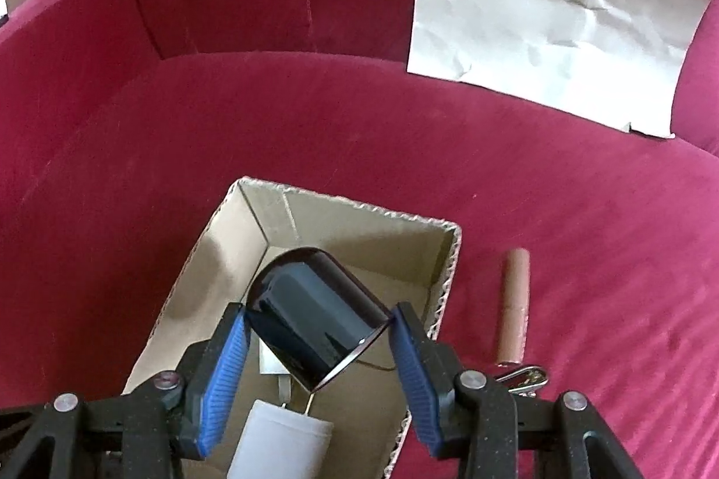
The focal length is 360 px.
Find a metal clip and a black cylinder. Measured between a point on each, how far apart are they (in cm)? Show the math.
Metal clip: pixel (523, 380), depth ≈ 16.5 cm
Black cylinder: pixel (313, 322), depth ≈ 9.9 cm
Offset in the image plane ≈ 13.2 cm
Depth offset = 16.5 − 9.9 = 6.6 cm
Distance = √(offset in the image plane² + depth offset²) = √(13.2² + 6.6²) = 14.8 cm
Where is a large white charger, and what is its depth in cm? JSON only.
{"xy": [278, 453], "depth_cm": 14.5}
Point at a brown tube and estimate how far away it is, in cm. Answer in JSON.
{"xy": [514, 310], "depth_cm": 18.1}
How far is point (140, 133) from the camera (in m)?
0.343
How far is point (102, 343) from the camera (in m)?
0.214
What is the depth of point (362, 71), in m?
0.341
